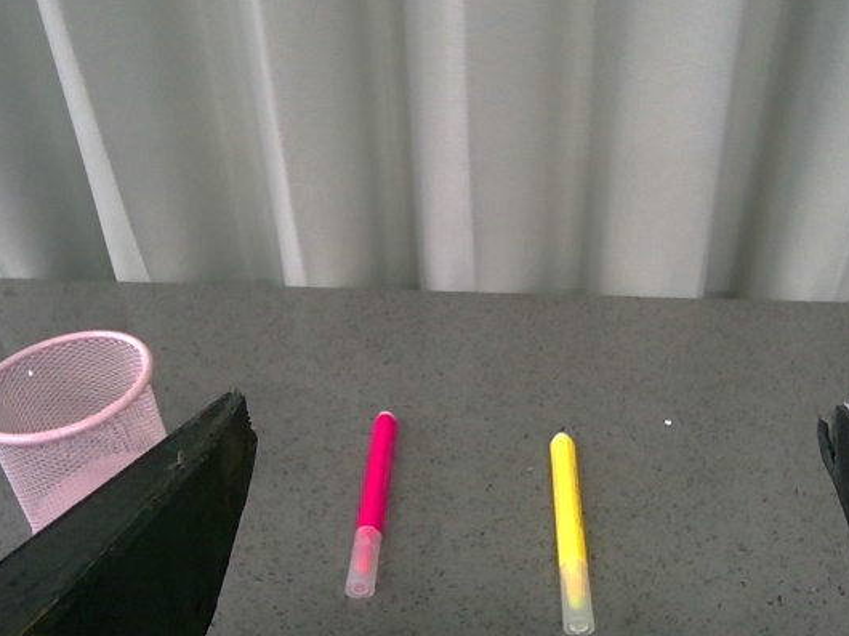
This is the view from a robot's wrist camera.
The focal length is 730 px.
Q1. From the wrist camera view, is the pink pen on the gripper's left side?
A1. Yes

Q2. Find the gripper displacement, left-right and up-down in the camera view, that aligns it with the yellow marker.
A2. Getting the TCP in line with the yellow marker takes 1.9 in right and 10.4 in down.

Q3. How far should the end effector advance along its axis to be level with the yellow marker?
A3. Along where the gripper points, the separation between its tips and the yellow marker is 7.3 in.

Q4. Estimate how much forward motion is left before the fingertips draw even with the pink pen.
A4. Along the gripper's pointing direction, the pink pen lies ahead of the fingertips by 6.7 in.

